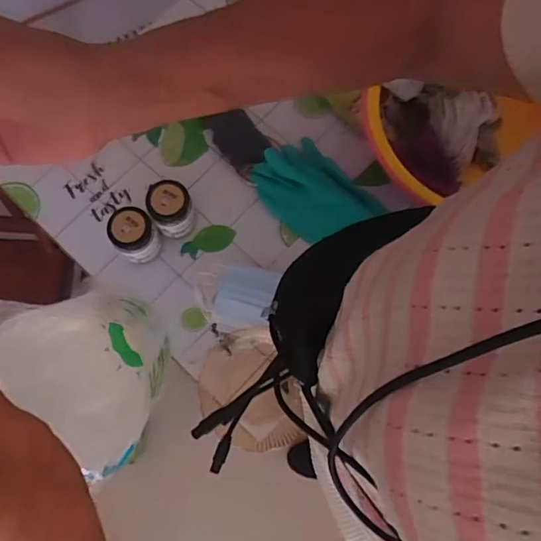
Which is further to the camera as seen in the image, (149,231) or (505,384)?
(149,231)

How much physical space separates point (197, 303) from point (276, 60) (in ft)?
1.83

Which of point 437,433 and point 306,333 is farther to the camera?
point 306,333

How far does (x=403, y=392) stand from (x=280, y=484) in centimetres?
126.0

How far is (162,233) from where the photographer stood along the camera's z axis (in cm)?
79.2

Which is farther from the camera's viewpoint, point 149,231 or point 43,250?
point 43,250

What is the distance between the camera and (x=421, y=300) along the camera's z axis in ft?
0.92

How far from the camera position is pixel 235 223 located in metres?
0.84

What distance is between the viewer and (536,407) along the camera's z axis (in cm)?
20.8

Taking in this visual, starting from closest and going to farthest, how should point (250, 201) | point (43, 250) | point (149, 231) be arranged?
point (149, 231) < point (250, 201) < point (43, 250)

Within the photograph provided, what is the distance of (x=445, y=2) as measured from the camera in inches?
11.65

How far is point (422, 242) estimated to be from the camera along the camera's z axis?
0.32 meters

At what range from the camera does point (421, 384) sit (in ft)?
0.86

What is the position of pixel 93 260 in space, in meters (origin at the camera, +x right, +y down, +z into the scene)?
(-0.282, -0.015, 0.800)

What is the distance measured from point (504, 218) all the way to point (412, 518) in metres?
0.16

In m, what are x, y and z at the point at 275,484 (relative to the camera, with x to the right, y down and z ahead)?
(0.014, 0.601, 1.404)

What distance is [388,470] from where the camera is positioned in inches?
10.50

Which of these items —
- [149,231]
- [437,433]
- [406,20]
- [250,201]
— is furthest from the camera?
[250,201]

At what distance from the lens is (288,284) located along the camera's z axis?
0.50 m

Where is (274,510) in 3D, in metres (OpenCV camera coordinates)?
(0.012, 0.658, 1.375)

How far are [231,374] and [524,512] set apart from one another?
57.9 centimetres

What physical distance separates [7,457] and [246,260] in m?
0.60

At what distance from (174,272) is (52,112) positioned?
587 mm
